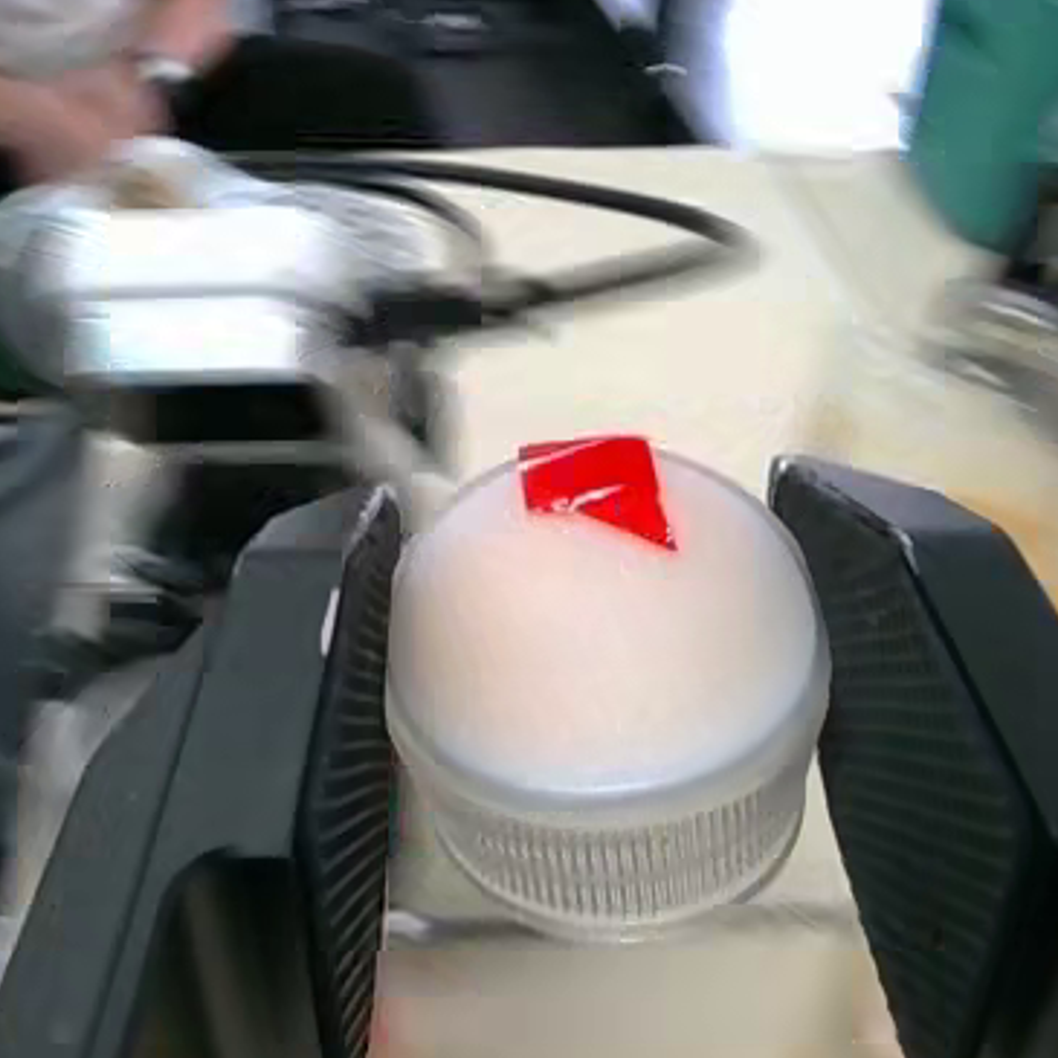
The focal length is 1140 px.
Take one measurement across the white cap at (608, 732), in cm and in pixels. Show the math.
True size: about 4.0 cm
Edges: (608, 436), (608, 934)
Apparent size = 934 - 436 = 498 px
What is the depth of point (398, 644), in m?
0.091
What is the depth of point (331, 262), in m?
0.203
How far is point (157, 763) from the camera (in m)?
0.064
